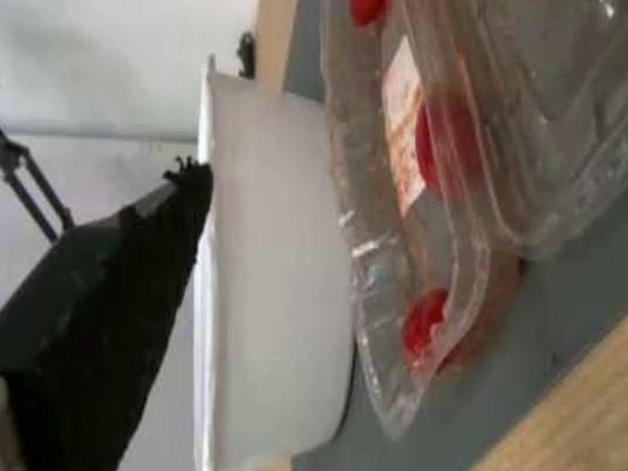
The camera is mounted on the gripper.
<question>What is the distance between the camera and pixel x=127, y=418, in cm? Roughly is fine.</question>
<answer>about 10cm</answer>
<question>What is the distance between the camera and pixel x=95, y=463, in cm? Roughly is fine.</question>
<answer>about 9cm</answer>
<question>What is the distance between the camera and pixel x=332, y=375, in cm? Roughly is fine.</question>
<answer>about 36cm</answer>
<question>What is the distance between the camera and pixel x=70, y=165, in cm? Roughly is fine.</question>
<answer>about 106cm</answer>
<question>What is the distance between the camera and pixel x=128, y=43, in cm? Roughly is fine.</question>
<answer>about 93cm</answer>
<question>What is the distance between the camera and pixel x=241, y=340, in cm? Roughly is fine.</question>
<answer>about 32cm</answer>
<question>In three-dimensional space, how far apart are pixel x=63, y=452 and pixel x=332, y=375, in cm? Roughly is fine.</question>
<answer>about 29cm</answer>
